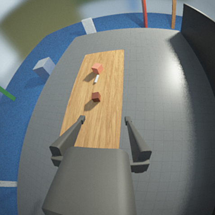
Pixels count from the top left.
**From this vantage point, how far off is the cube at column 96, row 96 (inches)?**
About 13.9 inches

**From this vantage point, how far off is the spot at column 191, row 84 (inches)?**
About 12.3 inches

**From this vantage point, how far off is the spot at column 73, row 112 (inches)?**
About 14.9 inches

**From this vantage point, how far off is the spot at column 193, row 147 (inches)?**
About 8.9 inches

